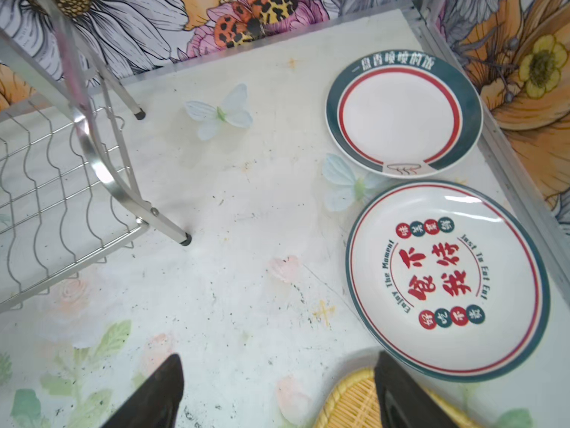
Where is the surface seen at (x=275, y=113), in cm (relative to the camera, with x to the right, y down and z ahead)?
(-1.6, -14.6, 39.9)

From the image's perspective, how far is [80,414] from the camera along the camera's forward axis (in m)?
0.27

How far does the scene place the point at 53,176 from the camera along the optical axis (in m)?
0.39

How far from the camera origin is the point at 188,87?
1.416 ft

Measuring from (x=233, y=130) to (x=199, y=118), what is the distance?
0.203 feet

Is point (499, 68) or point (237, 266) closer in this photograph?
point (237, 266)

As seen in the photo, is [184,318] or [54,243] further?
[54,243]

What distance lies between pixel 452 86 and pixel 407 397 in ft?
1.38

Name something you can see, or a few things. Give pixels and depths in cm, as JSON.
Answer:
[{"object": "red-lettered plate", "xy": [447, 277], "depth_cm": 29.5}, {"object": "yellow woven plate", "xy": [350, 406], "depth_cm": 24.1}, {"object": "teal-rimmed plate", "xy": [404, 113], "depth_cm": 37.5}]

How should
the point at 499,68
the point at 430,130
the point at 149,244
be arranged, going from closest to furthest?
the point at 149,244, the point at 430,130, the point at 499,68

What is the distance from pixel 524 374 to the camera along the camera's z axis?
261 millimetres

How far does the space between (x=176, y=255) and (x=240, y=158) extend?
0.16 m

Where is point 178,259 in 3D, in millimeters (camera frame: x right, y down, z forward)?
(-142, 57, 328)

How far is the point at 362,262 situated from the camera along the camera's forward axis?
30.5 cm

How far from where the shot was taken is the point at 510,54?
0.38 meters

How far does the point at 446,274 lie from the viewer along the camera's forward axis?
0.30m

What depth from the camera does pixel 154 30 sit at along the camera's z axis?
0.42 meters

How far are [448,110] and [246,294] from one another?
1.190ft
